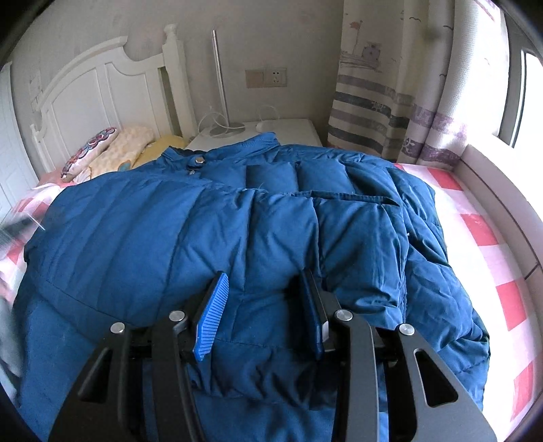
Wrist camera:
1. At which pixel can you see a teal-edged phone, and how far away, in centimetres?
no teal-edged phone visible
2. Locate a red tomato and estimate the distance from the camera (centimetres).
not found
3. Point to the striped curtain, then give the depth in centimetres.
column 390, row 102, 41.2 centimeters
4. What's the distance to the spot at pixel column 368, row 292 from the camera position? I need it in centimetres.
10.1
